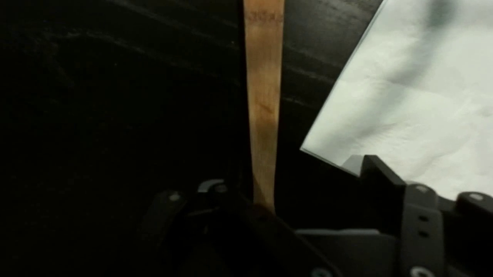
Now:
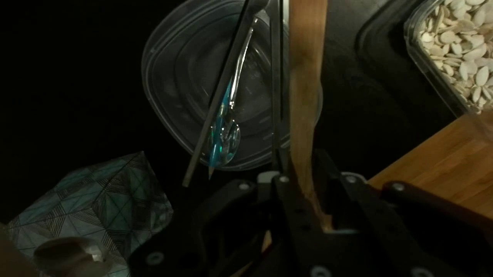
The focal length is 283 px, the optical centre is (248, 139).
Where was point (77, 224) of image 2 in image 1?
out of view
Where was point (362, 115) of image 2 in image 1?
out of view
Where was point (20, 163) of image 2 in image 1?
out of view
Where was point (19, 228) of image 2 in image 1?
out of view
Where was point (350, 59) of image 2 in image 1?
out of view
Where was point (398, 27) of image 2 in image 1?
out of view
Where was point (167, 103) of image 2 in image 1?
out of view
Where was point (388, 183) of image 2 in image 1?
on the gripper
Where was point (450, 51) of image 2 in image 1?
out of view
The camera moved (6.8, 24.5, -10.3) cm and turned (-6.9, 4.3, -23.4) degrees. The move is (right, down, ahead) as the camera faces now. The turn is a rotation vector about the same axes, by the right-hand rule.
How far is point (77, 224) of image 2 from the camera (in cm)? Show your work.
Same point in image 1: out of view, so can't triangulate
Estimated depth ≈ 28.3 cm
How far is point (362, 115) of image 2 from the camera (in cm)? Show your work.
Same point in image 1: out of view, so can't triangulate
Estimated depth ≈ 36.6 cm
